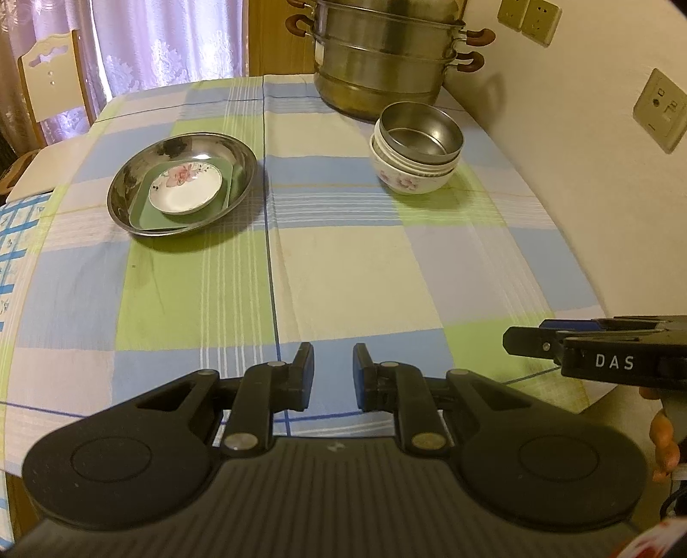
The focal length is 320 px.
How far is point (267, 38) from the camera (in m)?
0.578
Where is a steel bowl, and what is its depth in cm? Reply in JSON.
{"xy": [201, 146], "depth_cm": 43.4}
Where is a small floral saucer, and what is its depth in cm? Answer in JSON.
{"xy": [184, 189], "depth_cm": 40.7}
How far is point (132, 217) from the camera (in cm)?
35.9
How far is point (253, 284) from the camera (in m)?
0.343
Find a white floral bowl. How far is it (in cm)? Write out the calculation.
Location: (404, 183)
Edge pixels: (369, 157), (441, 186)
Apparent size = √((441 - 369)² + (186 - 157)²) = 78 px
Real size ≈ 10.2 cm
Distance from the camera = focal length · real size / apparent size = 320 · 10.2 / 78 = 41.8 cm
